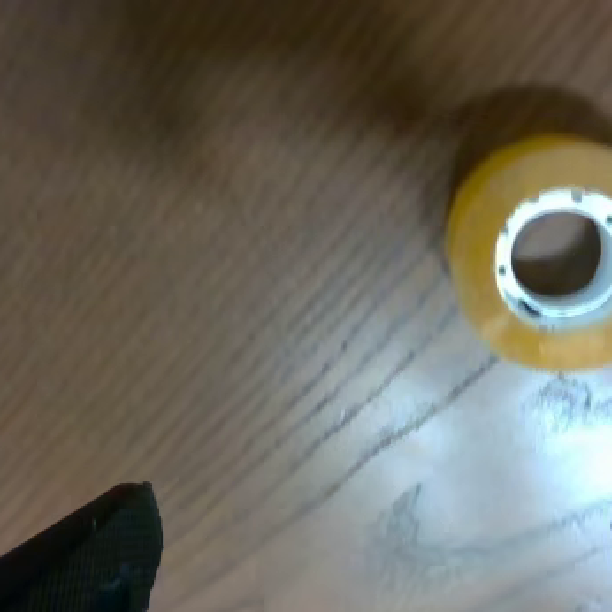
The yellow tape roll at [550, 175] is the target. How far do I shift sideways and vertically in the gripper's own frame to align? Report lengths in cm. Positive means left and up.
[-3.9, 4.7]

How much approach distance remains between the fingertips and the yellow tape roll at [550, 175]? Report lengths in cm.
5.5

